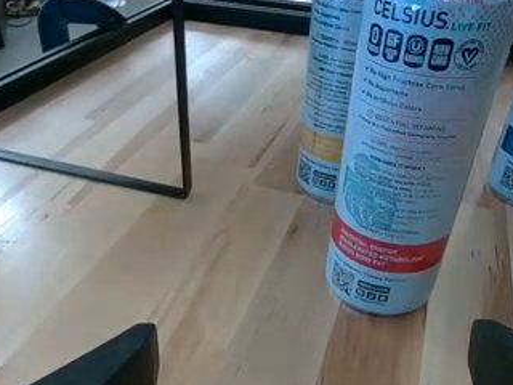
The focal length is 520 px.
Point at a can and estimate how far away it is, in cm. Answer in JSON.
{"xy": [441, 12], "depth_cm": 17.3}
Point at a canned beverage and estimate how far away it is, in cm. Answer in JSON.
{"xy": [334, 7], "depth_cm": 27.8}
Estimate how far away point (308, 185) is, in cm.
34.9
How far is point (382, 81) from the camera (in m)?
0.20
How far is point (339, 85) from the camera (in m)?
0.30
